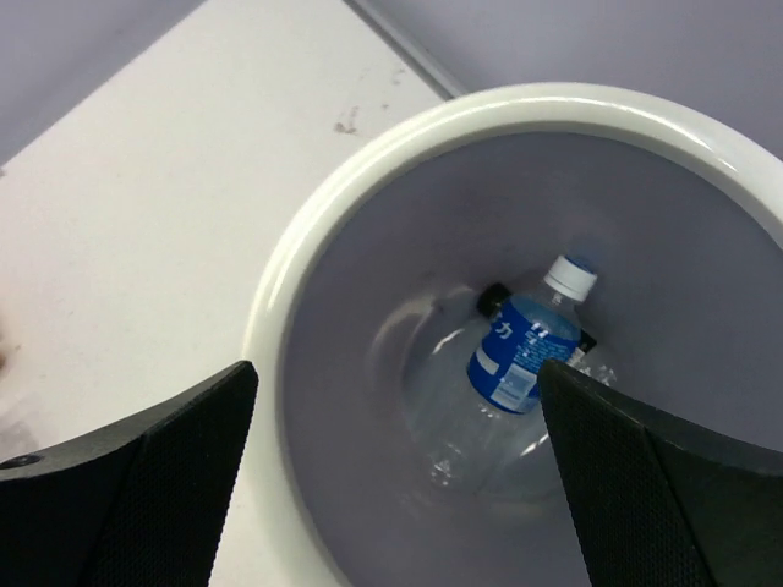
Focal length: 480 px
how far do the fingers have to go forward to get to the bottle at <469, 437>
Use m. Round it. 0.11 metres
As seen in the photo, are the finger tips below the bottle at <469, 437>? nope
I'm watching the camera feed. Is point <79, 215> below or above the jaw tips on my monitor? above
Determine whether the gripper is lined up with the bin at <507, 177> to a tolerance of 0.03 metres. nope
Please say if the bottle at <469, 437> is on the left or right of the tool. right
